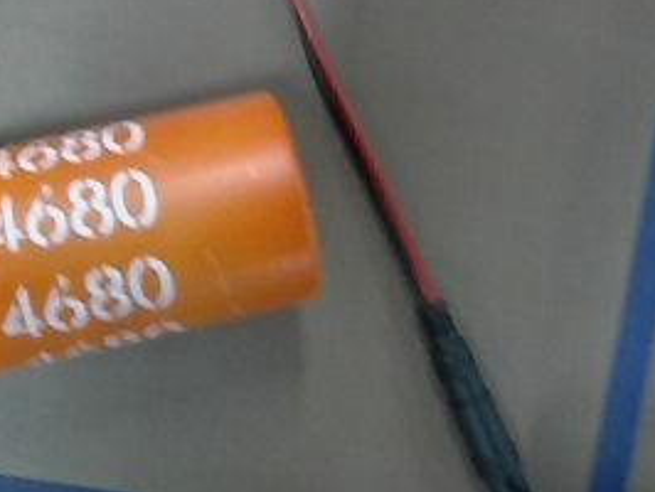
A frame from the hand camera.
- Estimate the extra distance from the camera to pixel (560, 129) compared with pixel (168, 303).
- 5.5 centimeters
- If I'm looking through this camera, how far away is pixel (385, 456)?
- 29.0 centimeters
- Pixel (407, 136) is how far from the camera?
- 27.8 centimeters
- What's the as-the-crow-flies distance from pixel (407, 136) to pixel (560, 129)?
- 3.8 centimeters
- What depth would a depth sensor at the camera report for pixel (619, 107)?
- 28.7 centimeters
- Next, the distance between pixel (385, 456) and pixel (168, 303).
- 8.5 centimeters
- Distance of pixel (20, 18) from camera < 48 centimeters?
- Yes
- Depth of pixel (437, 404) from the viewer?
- 29.0 centimeters
